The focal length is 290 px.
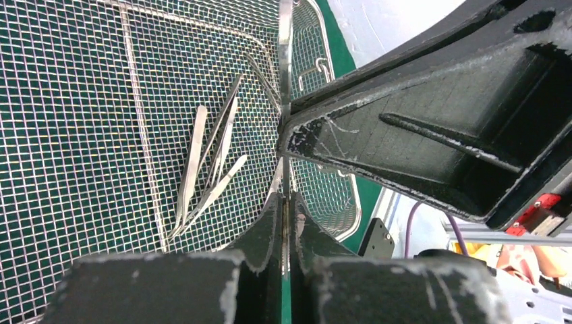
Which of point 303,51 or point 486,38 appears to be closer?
point 486,38

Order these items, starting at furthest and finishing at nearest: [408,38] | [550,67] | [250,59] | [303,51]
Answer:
[408,38], [303,51], [250,59], [550,67]

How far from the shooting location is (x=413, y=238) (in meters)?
0.542

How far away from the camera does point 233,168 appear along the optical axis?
0.273 metres

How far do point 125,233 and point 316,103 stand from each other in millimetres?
175

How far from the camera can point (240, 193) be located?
278mm

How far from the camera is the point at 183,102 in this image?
24.8cm

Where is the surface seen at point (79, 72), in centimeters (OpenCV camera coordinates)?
(-14.4, -6.2, 19.6)

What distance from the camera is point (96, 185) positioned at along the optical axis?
0.638 ft

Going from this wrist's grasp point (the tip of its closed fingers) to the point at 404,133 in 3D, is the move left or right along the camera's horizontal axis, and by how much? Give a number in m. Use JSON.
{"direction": "right", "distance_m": 0.042}

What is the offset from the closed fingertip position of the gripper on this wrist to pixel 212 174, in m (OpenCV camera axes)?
(-0.066, -0.009, 0.106)

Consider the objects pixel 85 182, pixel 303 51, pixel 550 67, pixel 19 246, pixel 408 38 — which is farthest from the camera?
pixel 408 38

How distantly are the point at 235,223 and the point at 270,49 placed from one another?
0.200 metres

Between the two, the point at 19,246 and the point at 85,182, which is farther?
the point at 85,182

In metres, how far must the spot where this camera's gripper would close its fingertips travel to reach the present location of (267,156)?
0.163

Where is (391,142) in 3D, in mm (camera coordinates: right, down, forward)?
(36, -7, 103)

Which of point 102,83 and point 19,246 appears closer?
point 19,246

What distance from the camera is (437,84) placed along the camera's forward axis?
91 mm

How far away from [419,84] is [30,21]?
0.761ft

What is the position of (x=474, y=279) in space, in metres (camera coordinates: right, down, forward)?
(0.020, 0.013, 0.031)

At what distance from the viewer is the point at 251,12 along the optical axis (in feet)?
1.038

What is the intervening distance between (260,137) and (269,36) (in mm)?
125

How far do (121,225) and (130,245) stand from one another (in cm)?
1.6

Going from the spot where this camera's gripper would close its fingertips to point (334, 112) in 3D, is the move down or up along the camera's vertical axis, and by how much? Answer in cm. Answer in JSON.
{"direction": "up", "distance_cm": 3.5}

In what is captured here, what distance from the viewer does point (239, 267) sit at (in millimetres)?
34

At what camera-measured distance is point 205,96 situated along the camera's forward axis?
26.7 cm

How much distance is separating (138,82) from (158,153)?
0.057m
